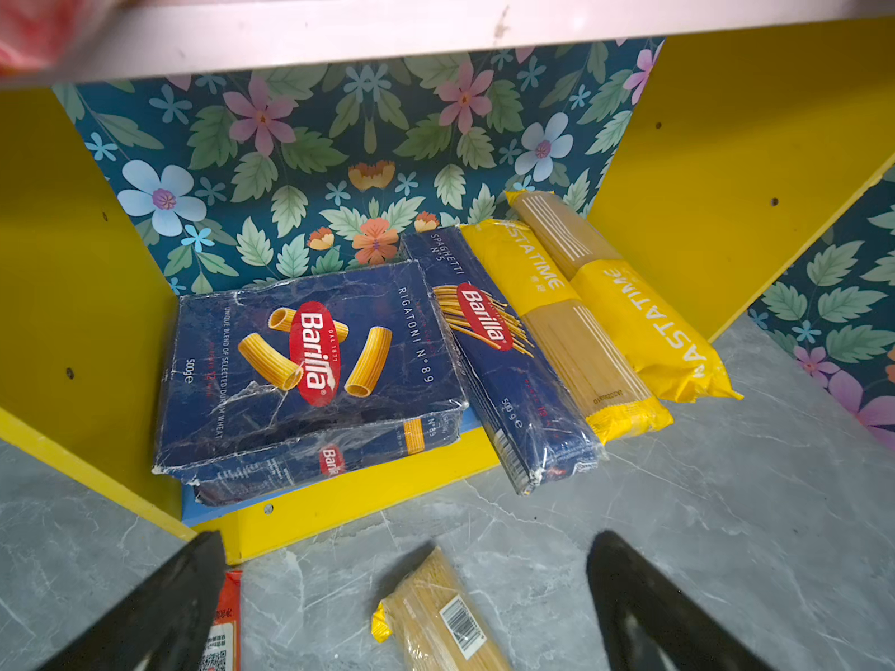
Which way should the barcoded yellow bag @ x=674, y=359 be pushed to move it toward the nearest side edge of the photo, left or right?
Right.
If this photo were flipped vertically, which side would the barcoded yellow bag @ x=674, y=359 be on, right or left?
Right.
